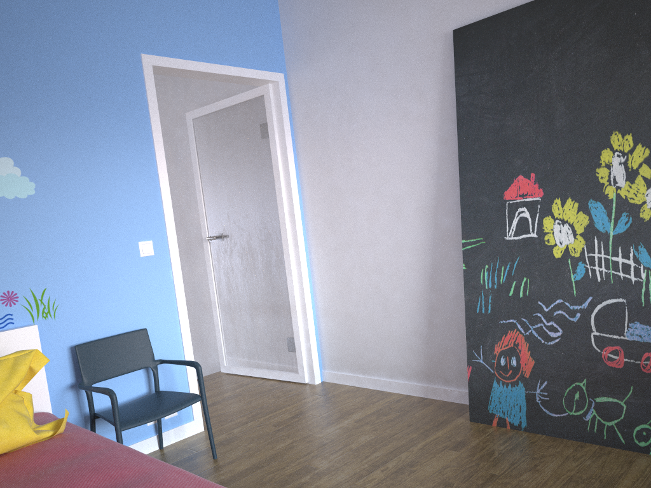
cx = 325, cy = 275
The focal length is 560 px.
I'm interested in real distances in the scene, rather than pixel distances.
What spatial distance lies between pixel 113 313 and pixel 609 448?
244cm

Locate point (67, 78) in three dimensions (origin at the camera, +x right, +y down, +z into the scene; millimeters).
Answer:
(-1263, -963, 2757)

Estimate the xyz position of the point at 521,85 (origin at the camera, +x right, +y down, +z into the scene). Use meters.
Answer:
(0.92, -0.89, 2.64)

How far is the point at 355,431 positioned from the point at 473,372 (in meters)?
0.69

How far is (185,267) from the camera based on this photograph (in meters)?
5.02

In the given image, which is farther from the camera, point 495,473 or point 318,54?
point 318,54

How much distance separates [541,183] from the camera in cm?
260

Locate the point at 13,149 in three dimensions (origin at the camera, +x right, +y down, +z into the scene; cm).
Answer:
(-143, -57, 258)

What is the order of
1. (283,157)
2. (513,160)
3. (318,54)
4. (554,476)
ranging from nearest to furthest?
(554,476), (513,160), (318,54), (283,157)

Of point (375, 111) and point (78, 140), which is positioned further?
point (375, 111)

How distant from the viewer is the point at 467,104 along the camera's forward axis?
2.85 metres

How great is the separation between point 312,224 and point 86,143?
1537 mm

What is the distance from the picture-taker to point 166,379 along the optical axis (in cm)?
311

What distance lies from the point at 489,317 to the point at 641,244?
77cm

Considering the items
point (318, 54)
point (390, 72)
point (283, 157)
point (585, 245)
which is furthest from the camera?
point (283, 157)

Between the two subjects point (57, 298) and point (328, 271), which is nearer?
point (57, 298)

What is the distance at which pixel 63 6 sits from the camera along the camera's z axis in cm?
275

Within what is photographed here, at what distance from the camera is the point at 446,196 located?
3.09m

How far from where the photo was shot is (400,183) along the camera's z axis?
329 cm

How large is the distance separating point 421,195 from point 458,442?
1355 mm

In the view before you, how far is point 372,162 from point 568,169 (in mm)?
1211

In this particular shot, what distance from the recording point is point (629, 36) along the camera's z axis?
7.60ft

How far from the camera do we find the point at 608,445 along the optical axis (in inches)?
96.7
